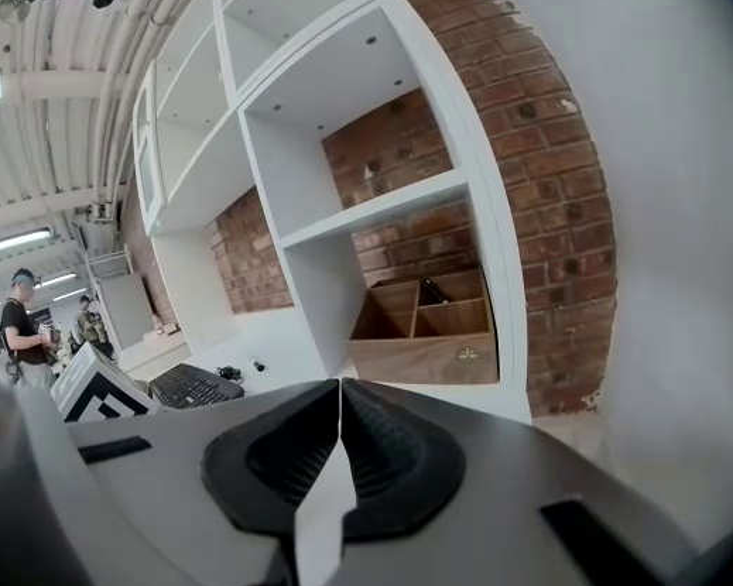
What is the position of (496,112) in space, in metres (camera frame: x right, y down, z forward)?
(0.300, -0.386, 0.345)

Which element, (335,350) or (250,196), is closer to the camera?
(335,350)

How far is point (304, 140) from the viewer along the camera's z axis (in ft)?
1.225

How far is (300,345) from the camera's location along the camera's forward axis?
0.554m

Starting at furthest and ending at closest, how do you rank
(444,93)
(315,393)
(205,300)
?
(205,300) → (444,93) → (315,393)

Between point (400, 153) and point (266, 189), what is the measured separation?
0.351 metres

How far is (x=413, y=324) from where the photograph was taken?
0.285m

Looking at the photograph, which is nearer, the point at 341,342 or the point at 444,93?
the point at 444,93

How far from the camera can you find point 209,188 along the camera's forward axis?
47.4 cm

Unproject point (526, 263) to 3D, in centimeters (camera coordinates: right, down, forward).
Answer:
(37.1, -6.2, 44.0)

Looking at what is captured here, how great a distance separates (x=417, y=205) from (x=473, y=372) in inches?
8.79

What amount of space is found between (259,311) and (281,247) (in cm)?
71.4

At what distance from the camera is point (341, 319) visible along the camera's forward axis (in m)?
0.399

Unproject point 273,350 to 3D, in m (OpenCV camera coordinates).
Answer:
(-0.260, 0.168, 0.561)

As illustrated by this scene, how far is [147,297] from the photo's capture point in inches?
73.48

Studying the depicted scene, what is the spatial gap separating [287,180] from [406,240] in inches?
12.69

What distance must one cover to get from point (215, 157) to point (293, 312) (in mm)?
501

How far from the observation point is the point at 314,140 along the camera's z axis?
0.407m

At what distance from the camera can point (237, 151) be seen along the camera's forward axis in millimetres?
369

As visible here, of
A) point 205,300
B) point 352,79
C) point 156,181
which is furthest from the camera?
point 205,300

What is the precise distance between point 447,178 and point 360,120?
443mm

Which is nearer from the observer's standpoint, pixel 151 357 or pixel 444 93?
pixel 444 93

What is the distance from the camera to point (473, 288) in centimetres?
30.5
